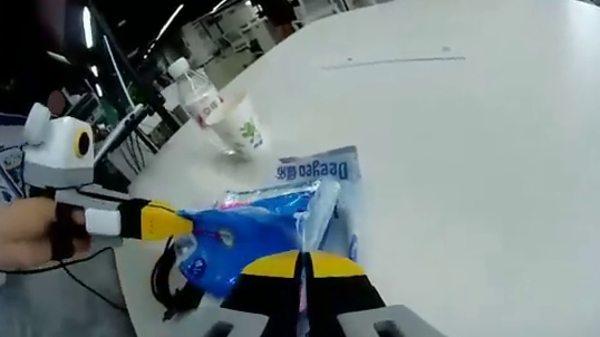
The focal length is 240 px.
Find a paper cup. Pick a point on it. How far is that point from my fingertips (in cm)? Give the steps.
Where the fingertips would meet: at (320, 244), depth: about 12.8 cm
Paper cup: at (234, 122), depth: about 30.2 cm
Forward = object depth - fingertip depth = 30.2 - 12.8 = 17.4 cm
Right of the fingertips: about -9.9 cm
Down from the fingertips: about -9.0 cm
Total distance = sqrt(forward^2 + right^2 + down^2) = sqrt(17.4^2 + (-9.9)^2 + (-9.0)^2) = 21.9 cm
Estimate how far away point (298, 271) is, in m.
0.086
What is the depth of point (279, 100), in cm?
45.8
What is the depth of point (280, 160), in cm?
27.4
